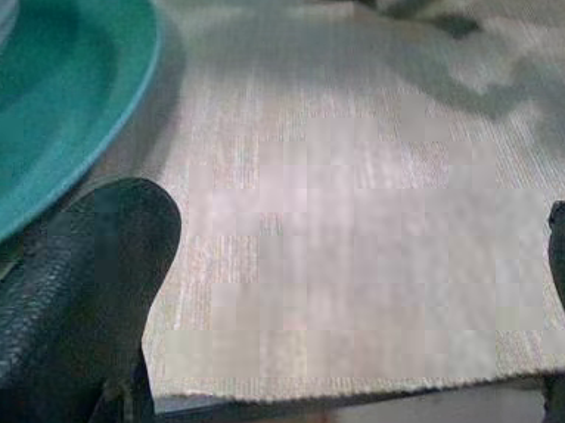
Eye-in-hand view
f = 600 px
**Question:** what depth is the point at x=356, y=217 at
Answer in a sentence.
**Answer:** It's 21 cm away.

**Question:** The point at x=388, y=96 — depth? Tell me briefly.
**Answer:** Looks like 25 cm.

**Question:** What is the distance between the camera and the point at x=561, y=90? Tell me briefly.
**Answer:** Looks like 24 cm.

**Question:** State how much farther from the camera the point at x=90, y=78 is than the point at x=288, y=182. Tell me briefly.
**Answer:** 5 cm more distance.

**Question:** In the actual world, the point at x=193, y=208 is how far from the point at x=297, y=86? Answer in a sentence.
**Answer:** They're about 8 cm apart.

